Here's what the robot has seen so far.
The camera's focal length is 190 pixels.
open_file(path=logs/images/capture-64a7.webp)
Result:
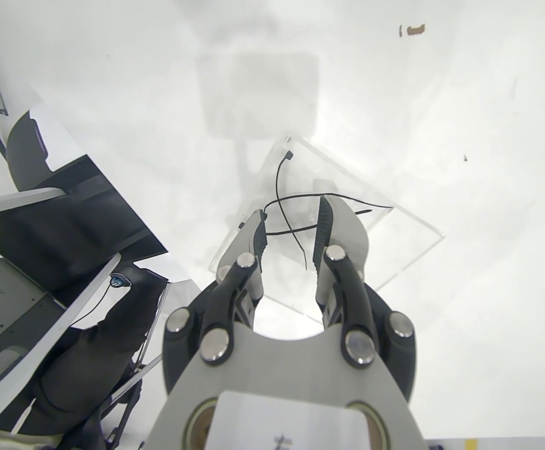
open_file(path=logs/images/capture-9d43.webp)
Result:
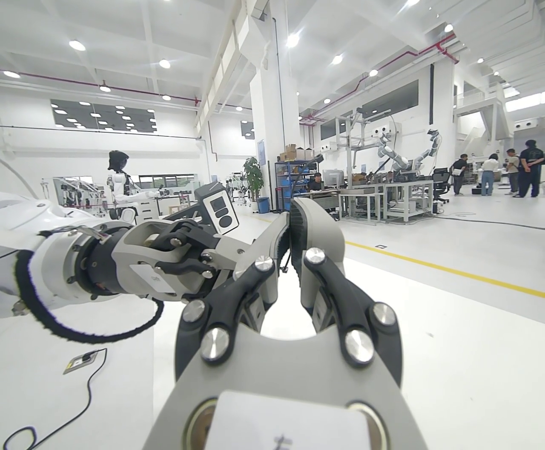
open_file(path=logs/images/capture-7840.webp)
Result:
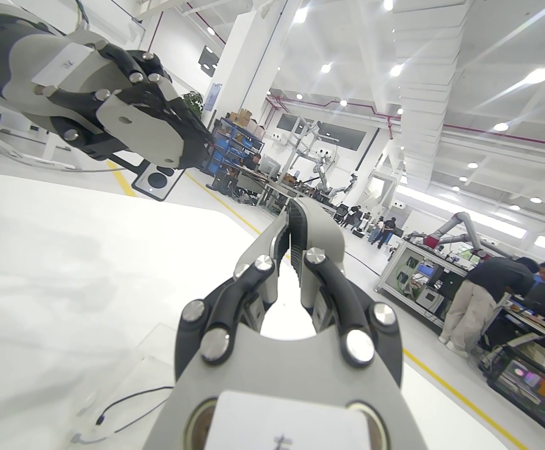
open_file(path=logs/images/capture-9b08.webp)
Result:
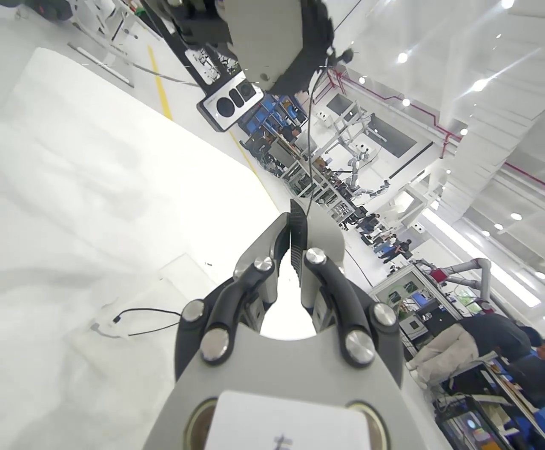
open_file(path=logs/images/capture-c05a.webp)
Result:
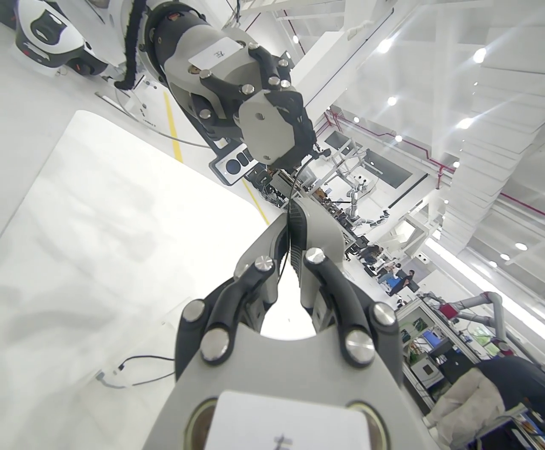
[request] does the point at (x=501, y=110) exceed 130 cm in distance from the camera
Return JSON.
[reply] {"estimate": true}
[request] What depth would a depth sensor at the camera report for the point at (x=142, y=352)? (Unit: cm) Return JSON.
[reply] {"estimate_cm": 19.8}
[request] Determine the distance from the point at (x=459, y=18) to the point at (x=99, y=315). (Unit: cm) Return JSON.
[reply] {"estimate_cm": 525.0}
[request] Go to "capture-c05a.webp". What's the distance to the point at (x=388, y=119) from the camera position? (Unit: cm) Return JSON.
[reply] {"estimate_cm": 580.8}
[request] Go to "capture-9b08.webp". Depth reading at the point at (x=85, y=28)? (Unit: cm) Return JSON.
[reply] {"estimate_cm": 195.4}
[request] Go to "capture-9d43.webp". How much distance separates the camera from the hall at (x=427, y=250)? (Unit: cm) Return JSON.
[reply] {"estimate_cm": 231.9}
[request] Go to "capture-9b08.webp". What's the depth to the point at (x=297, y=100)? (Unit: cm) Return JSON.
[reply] {"estimate_cm": 414.9}
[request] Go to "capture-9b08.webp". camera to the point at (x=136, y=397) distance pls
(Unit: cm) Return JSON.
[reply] {"estimate_cm": 14.9}
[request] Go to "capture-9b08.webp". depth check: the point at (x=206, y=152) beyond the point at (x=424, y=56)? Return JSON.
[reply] {"estimate": false}
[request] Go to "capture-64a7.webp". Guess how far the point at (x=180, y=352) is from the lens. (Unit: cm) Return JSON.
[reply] {"estimate_cm": 6.1}
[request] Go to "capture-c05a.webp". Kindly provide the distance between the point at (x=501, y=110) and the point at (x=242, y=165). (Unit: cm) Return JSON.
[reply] {"estimate_cm": 498.8}
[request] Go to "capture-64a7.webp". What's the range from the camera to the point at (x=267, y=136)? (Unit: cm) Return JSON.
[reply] {"estimate_cm": 11.9}
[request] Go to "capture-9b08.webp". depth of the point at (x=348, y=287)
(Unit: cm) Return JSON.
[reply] {"estimate_cm": 7.3}
